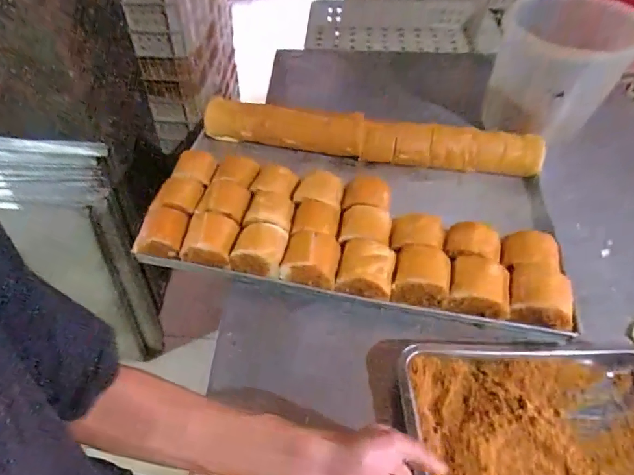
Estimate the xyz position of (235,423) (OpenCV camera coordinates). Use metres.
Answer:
(-0.075, 0.169, 0.376)

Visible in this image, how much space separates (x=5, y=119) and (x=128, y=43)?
47.3cm

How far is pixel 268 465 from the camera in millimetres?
369

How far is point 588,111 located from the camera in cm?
101.4

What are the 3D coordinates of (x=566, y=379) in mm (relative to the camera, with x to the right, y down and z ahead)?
(352, 201, 632)

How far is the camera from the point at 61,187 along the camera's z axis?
41.14 inches

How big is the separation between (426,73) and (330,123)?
497 millimetres

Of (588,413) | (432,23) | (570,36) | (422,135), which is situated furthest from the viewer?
(432,23)

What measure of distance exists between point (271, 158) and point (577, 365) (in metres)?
0.678

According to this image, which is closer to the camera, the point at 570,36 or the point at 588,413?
the point at 588,413

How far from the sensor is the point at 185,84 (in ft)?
4.919

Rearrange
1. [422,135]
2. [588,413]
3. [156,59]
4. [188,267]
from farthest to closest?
1. [156,59]
2. [422,135]
3. [188,267]
4. [588,413]

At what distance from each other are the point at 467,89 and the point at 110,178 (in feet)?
3.353

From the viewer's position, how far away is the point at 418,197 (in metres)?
0.943

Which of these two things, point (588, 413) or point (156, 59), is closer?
point (588, 413)

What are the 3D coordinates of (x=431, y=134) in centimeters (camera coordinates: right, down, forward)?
(22.5, -20.6, 86.4)

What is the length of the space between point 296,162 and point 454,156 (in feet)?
1.094

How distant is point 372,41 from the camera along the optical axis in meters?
1.709

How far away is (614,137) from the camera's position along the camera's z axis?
1.584 m

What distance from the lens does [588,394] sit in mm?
614

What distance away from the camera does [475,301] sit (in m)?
0.642

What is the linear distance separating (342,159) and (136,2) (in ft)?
3.002

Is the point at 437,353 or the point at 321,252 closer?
the point at 437,353
